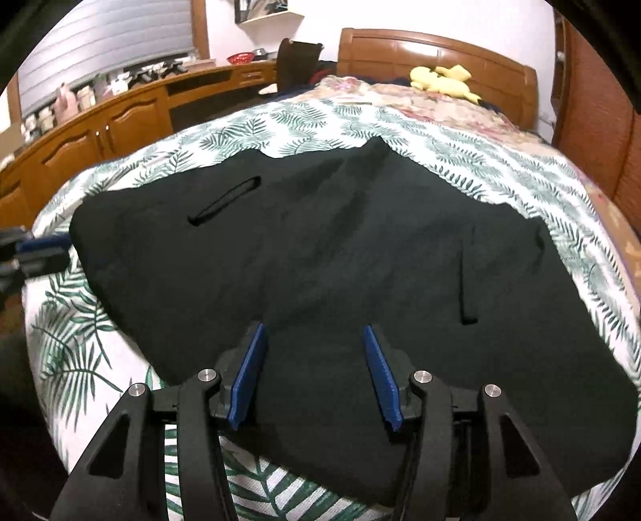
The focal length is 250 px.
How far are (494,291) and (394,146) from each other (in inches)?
14.82

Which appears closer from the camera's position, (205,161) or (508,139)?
(205,161)

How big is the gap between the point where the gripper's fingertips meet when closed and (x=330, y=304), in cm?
1.8

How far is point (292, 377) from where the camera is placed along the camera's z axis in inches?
4.06

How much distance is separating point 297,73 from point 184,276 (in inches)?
57.31

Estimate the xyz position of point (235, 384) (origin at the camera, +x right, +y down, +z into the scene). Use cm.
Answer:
(-2.6, 3.9, 7.2)

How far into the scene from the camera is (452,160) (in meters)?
0.38

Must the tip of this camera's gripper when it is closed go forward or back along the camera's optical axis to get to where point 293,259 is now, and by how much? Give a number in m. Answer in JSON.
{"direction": "forward", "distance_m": 0.024}

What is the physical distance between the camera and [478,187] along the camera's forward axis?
306 mm

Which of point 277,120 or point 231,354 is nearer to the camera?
point 231,354

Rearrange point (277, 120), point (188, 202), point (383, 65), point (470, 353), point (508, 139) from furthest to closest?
point (383, 65), point (508, 139), point (277, 120), point (188, 202), point (470, 353)

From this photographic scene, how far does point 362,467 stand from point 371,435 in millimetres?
15

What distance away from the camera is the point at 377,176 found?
0.799 ft

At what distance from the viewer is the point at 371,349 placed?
0.10m

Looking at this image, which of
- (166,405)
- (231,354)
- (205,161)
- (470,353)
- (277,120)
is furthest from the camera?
(277,120)

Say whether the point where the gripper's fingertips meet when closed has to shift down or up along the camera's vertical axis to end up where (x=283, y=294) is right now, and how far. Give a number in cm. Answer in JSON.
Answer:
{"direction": "up", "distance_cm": 2.1}

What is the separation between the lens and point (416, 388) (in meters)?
0.07

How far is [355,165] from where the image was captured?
0.779 ft

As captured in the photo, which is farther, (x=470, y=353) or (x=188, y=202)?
(x=188, y=202)

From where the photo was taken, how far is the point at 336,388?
9.8 centimetres

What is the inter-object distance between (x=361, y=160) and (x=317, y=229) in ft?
0.41

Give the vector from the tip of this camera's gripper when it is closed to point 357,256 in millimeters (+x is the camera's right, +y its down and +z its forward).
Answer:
(27, -43, 30)

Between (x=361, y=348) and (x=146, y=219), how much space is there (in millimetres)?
183

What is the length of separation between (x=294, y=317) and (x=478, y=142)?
69.6 cm

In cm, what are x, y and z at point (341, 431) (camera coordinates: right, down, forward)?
(1.1, 6.9, 8.5)

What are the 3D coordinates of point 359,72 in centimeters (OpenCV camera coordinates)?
(32.7, -136.9, 132.1)

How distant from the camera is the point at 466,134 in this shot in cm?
57.3
